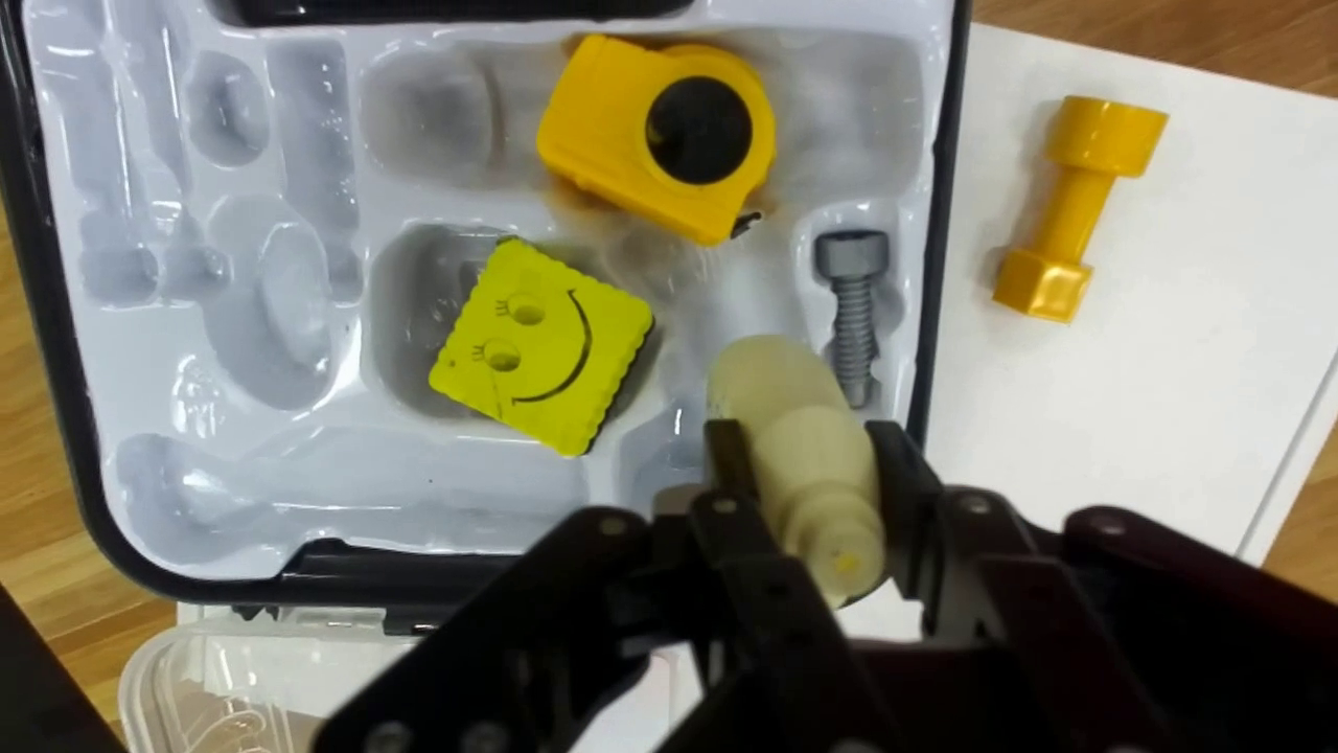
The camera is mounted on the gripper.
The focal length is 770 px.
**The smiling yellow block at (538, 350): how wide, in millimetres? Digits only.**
50

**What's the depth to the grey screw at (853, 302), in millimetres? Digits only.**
221

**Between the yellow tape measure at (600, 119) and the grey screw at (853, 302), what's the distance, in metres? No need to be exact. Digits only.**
0.09

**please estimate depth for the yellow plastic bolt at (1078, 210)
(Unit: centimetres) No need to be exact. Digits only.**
24

